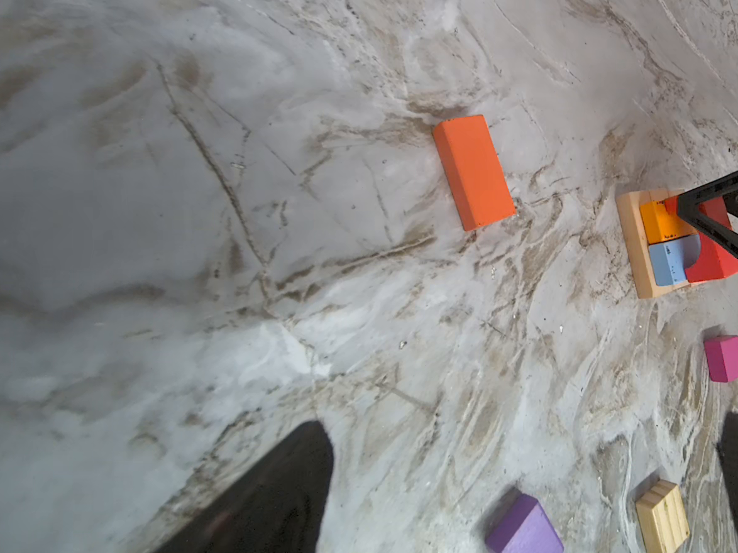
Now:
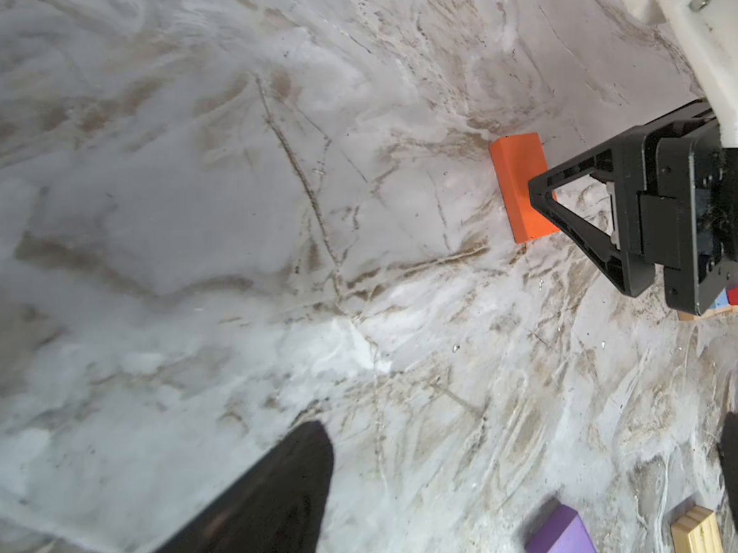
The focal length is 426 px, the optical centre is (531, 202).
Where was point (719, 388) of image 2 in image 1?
[680, 363]
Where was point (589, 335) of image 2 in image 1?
[546, 320]
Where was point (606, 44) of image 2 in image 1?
[556, 21]
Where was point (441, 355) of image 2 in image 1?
[387, 353]
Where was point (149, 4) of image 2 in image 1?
out of view
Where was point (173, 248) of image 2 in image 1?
[64, 258]
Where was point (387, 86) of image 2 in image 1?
[314, 70]
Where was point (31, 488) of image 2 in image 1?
out of view
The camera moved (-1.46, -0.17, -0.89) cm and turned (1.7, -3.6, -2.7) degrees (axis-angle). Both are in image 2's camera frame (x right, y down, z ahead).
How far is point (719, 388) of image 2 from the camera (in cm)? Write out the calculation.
In image 1: (680, 363)
Lens distortion: small, but non-square pixels can throw off triangulation
Estimated depth ≈ 33.2 cm
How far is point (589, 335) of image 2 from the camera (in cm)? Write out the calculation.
In image 1: (546, 320)
Lens distortion: small, but non-square pixels can throw off triangulation
Estimated depth ≈ 27.4 cm
